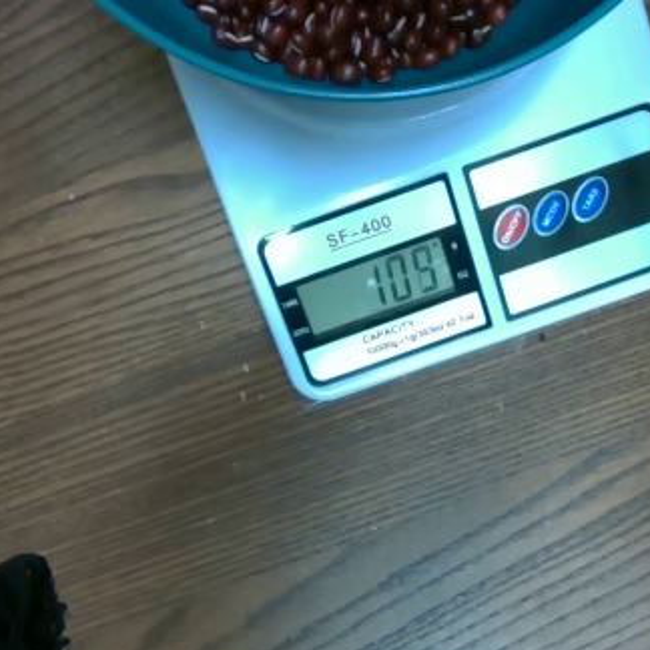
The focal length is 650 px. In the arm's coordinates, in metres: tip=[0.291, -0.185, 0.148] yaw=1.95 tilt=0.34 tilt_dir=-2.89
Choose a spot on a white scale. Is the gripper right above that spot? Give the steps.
White scale: at (454, 217)
Spot straight below the gripper: (359, 401)
Error right in the picture ~ 0.032 m
Error up in the picture ~ 0.068 m
Picture right, in the arm's axes = (cos(yaw), sin(yaw)) = (cos(1.95), sin(1.95)) = (-0.370, 0.929)
Picture up, in the arm's axes = (-sin(yaw), cos(yaw)) = (-0.929, -0.370)
Move = error right * picture right + error up * picture up = 0.032 * (-0.370, 0.929) + 0.068 * (-0.929, -0.370) = (-0.075, 0.005) m
Target = tip + move = (0.291, -0.185) + (-0.075, 0.005) = (0.216, -0.180) m
Distance to move = sqrt((-0.075)**2 + 0.005**2) = 0.075 m
Lined up (within 0.02 m)? 0.075 >= 0.02, so no
